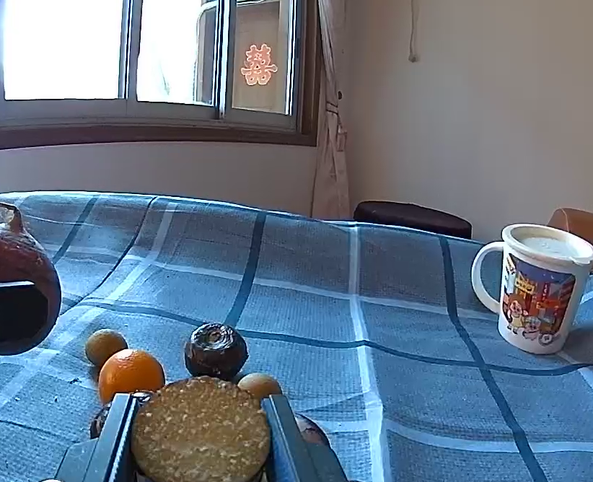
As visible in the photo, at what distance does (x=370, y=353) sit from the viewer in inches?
12.33

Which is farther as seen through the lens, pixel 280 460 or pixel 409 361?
pixel 409 361

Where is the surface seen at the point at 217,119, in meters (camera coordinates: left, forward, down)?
(0.344, 1.966, -0.563)

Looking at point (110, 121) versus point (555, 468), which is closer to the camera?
point (555, 468)

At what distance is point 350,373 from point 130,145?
4.705 feet

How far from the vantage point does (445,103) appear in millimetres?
2369

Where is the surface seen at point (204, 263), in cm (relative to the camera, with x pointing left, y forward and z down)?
(9.3, 44.2, 2.3)

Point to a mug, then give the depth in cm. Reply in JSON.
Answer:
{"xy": [538, 286], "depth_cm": 34.6}

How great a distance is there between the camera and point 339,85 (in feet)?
8.134

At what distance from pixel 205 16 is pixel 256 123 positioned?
0.594 m

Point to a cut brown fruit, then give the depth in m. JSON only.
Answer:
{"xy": [200, 436], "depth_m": 0.097}

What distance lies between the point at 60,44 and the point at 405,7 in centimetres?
197.9

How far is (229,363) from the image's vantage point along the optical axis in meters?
0.260

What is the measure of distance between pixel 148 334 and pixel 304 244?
21.3 centimetres

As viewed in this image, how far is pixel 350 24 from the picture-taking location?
256.5 cm

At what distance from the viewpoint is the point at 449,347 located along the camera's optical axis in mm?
353

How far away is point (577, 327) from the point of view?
0.380 meters

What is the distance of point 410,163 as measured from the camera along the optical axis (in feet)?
8.332

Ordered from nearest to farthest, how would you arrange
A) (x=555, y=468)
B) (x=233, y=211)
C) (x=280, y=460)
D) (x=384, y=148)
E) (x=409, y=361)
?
1. (x=280, y=460)
2. (x=555, y=468)
3. (x=409, y=361)
4. (x=233, y=211)
5. (x=384, y=148)

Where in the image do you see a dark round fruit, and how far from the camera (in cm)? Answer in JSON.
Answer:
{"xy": [216, 348], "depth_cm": 26.2}
